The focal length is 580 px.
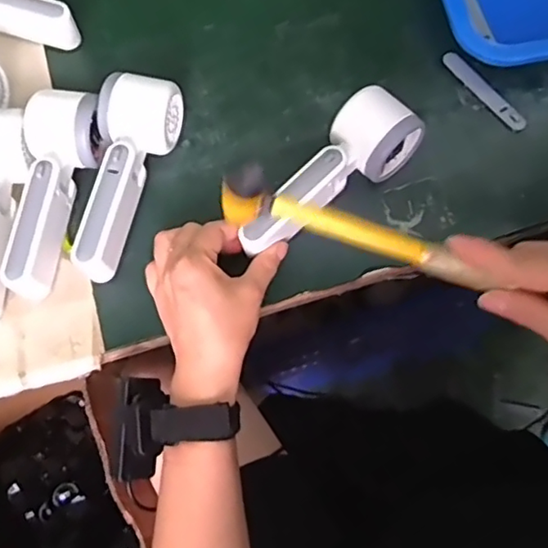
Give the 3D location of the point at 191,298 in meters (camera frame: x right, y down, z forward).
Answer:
(-0.055, 0.017, 0.392)

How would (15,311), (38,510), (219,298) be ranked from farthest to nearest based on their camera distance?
1. (38,510)
2. (15,311)
3. (219,298)

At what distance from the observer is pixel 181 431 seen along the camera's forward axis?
384mm

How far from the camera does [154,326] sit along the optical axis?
0.444 meters

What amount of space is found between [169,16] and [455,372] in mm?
840

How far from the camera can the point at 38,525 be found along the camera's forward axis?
923mm

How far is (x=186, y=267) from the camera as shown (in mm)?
395

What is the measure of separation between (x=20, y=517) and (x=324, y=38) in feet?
2.760

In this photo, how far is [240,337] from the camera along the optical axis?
0.394m

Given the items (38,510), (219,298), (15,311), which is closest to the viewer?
(219,298)

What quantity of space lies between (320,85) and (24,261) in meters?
0.290

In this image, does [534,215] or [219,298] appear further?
[534,215]

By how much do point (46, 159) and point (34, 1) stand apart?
0.159m

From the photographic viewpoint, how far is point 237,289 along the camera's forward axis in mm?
402

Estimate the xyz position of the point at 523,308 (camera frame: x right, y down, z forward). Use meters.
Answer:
(0.147, 0.021, 0.344)

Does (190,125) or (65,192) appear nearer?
(65,192)

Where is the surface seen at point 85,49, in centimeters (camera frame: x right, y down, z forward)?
(-17.4, -20.8, 53.8)

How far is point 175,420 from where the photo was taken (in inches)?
15.16

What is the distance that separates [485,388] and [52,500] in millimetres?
792

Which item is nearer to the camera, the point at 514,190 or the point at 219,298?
the point at 219,298

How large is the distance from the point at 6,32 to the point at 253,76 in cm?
23.0

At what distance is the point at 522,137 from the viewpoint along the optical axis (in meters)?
0.489

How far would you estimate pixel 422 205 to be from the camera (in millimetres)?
474
